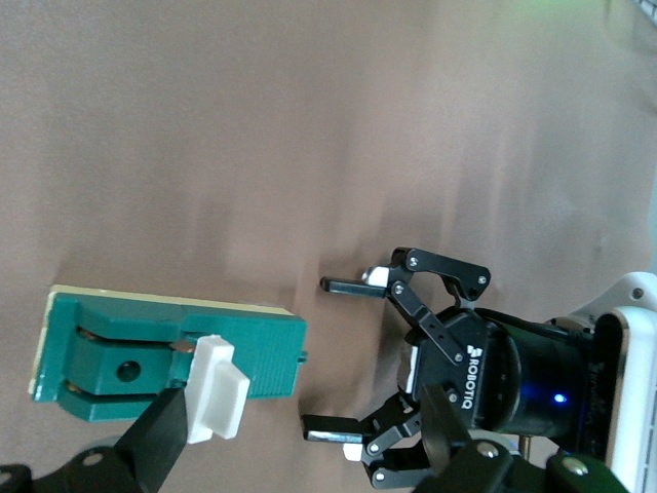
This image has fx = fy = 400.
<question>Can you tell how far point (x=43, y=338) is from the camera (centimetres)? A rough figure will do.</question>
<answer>16 centimetres from the camera.</answer>
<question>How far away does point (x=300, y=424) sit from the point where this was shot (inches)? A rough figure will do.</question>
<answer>That's 10 inches.</answer>
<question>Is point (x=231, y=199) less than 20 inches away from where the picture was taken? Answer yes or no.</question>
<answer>Yes</answer>
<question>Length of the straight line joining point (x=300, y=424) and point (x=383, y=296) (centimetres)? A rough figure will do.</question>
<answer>approx 10 centimetres</answer>
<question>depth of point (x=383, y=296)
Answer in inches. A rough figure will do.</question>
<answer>Roughly 10 inches from the viewpoint.</answer>
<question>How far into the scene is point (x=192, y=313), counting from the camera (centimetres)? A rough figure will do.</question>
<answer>I'd estimate 18 centimetres.</answer>
